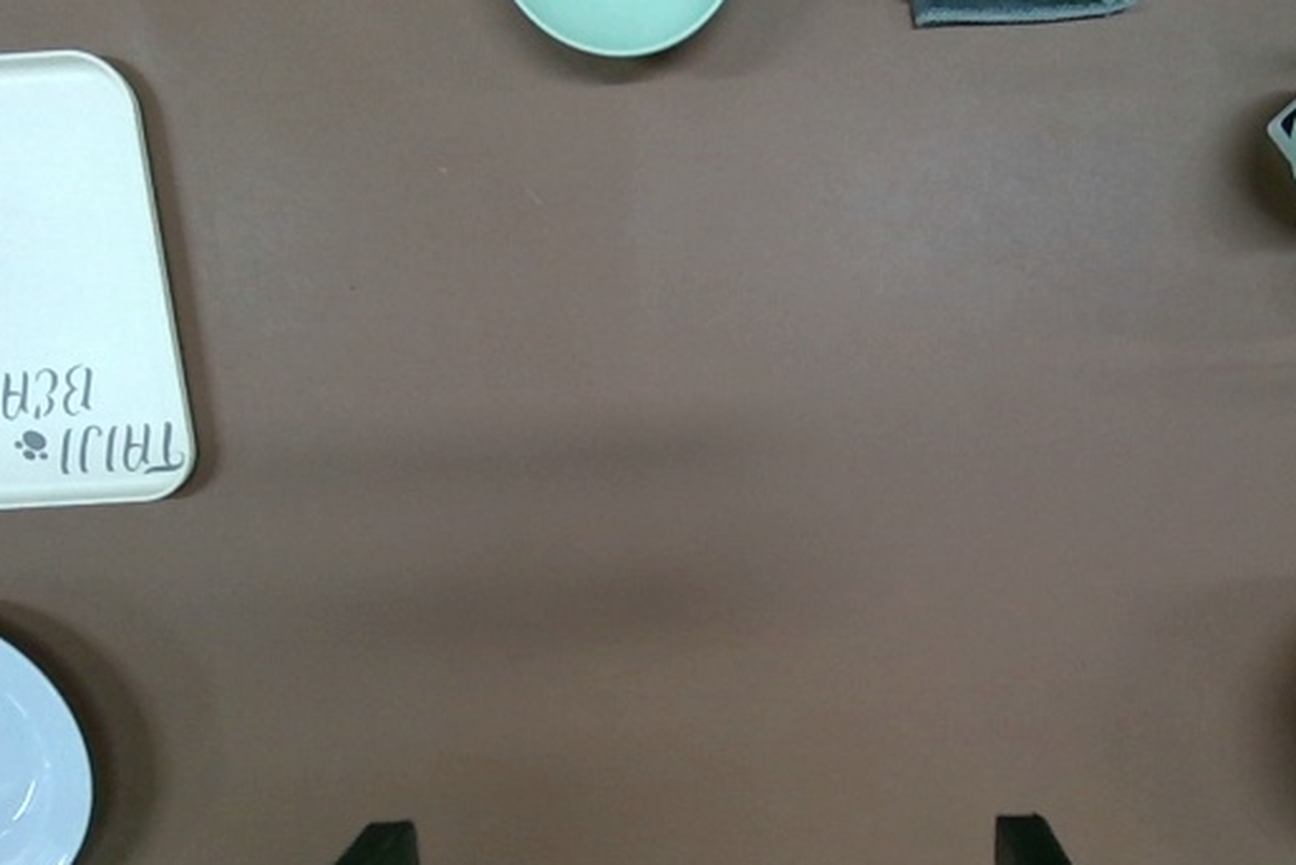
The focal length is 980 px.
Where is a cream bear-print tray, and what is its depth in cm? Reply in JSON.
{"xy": [76, 417], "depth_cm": 60.4}
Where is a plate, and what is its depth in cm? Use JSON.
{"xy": [26, 765], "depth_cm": 63.0}
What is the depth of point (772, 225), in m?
0.57
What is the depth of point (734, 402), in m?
0.59
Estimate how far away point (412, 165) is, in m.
0.57
